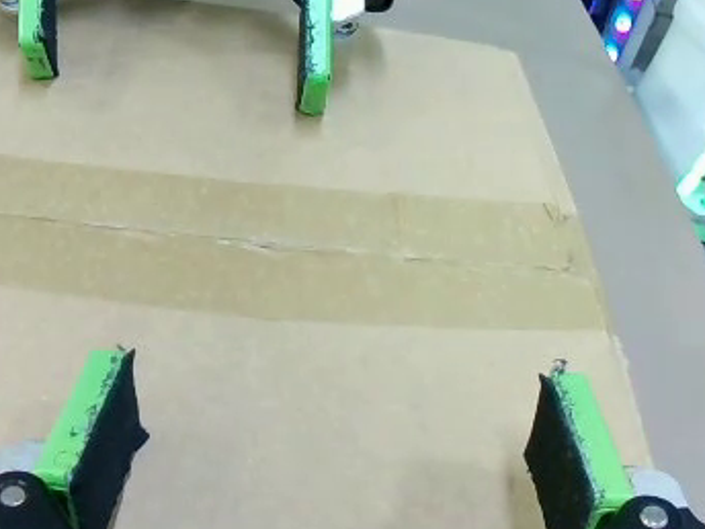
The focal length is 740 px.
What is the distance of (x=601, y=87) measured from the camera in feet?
1.65

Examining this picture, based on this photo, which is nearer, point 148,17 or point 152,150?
point 152,150

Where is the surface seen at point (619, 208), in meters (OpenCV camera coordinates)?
(0.155, -0.030, 0.412)

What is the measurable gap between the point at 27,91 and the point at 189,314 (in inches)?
3.98

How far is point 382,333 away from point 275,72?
113 mm

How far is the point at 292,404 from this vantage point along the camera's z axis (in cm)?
15.4

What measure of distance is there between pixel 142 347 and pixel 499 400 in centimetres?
8.1

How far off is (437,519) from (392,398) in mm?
29

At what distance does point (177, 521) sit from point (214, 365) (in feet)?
0.12

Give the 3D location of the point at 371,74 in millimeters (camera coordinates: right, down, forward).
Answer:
(7, -66, 254)

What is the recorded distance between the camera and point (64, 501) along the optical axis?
0.318 ft

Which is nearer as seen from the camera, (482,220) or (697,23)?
(482,220)

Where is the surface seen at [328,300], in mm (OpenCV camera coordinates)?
(-5, 8, 175)

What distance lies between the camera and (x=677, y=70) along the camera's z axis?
0.60m

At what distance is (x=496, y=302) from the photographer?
0.19 meters

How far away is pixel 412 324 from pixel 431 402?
2.1 centimetres

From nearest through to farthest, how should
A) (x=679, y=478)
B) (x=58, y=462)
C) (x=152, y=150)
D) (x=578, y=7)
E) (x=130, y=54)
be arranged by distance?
(x=58, y=462), (x=152, y=150), (x=130, y=54), (x=679, y=478), (x=578, y=7)

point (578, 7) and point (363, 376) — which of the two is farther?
point (578, 7)

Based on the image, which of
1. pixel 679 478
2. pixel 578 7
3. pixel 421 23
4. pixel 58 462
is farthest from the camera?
pixel 578 7

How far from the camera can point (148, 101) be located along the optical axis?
8.70 inches

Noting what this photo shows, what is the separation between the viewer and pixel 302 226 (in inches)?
7.80

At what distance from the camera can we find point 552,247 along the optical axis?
0.21 metres

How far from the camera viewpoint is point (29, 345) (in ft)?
0.50
